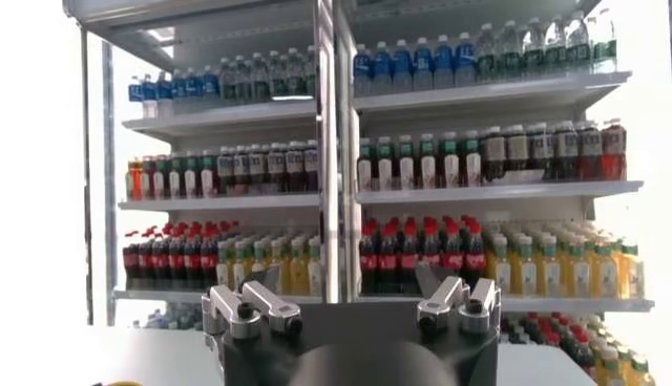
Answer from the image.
(1) Give me the depth of the surface at (308, 177). Reply in plain English.
Solution: Seen from the camera, the surface at (308, 177) lies at a depth of 1.30 m.
(2) what's the real distance the surface at (374, 109) to the surface at (594, 169)
Reply in plain English.
Solution: Between the surface at (374, 109) and the surface at (594, 169), the distance is 0.74 m.
(3) What's the depth to the surface at (163, 195)? Reply in plain English.
Solution: The distance from the camera to the surface at (163, 195) is 1.42 m.
